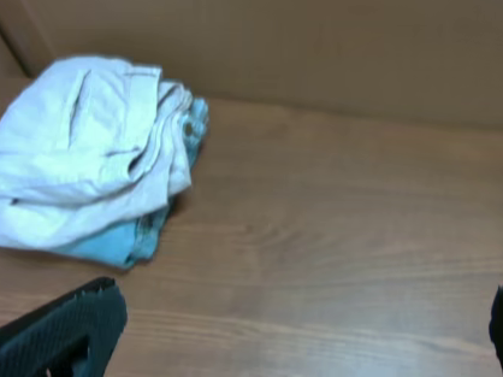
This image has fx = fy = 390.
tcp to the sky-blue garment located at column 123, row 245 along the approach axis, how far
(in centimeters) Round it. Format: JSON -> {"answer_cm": 28}
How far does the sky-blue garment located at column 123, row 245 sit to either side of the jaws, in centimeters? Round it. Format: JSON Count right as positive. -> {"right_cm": -21}
